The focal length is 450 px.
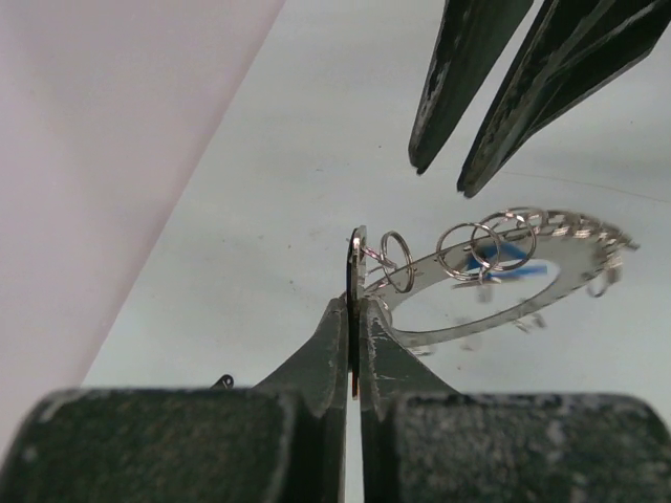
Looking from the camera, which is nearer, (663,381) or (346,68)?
(663,381)

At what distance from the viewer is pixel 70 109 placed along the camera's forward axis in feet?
1.860

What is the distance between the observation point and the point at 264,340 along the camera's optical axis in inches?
20.73

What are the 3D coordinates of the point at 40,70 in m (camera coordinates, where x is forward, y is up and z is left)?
(0.534, 0.208, 0.338)

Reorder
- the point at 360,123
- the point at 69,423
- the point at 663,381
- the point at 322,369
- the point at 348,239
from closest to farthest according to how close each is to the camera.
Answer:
the point at 69,423 → the point at 322,369 → the point at 663,381 → the point at 348,239 → the point at 360,123

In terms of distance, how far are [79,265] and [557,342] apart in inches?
23.41

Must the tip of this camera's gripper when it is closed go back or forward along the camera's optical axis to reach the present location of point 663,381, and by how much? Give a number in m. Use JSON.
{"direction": "forward", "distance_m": 0.172}

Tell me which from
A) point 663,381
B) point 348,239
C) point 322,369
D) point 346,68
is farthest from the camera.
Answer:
point 346,68

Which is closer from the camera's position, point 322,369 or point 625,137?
point 322,369

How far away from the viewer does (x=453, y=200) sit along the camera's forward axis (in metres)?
0.462

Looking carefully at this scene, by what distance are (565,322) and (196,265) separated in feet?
1.528

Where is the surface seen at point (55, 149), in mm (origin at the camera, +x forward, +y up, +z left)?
(566, 124, 341)

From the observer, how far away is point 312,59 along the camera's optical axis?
0.659 m

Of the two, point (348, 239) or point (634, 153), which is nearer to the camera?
point (634, 153)

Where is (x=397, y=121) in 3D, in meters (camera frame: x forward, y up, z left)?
(0.537, 0.156, -0.076)

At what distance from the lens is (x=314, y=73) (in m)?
0.646

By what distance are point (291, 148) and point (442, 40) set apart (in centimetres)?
51.1

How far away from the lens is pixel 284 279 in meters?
0.542

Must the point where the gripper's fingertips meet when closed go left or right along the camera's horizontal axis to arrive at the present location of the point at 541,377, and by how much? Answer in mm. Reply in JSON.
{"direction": "right", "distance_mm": 164}

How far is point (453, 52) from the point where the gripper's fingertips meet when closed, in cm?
8.2

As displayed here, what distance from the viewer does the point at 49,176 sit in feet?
1.872

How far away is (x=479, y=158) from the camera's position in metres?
0.124

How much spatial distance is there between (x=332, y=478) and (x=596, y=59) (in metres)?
0.139

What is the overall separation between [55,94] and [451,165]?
47.1 centimetres

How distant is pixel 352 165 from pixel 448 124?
423mm

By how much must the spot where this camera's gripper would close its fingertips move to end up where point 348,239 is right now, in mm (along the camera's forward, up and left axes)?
(365, 33, -9)

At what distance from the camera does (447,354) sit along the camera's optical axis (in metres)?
0.411
